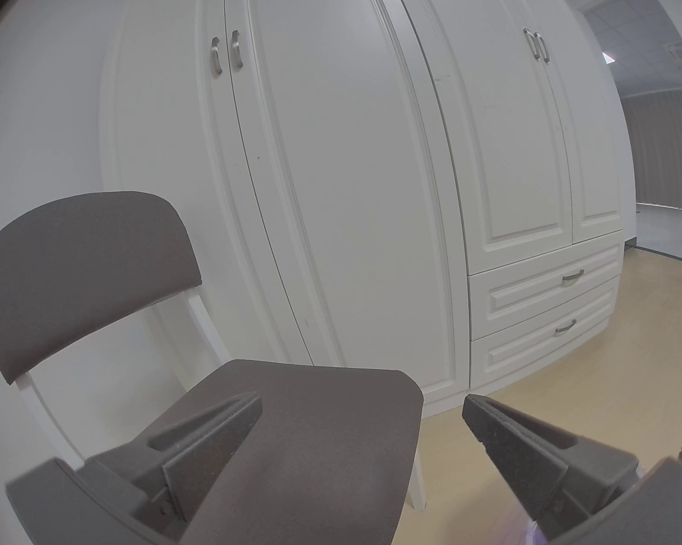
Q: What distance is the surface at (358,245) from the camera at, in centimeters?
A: 44.1 cm.
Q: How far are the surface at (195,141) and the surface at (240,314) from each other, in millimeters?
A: 376 mm.
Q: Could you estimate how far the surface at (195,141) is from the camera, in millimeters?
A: 379 mm.
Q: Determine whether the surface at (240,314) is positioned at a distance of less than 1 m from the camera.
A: Yes.
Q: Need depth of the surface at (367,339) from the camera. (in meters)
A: 0.492 m.
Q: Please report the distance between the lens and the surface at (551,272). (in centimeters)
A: 46.7 cm.
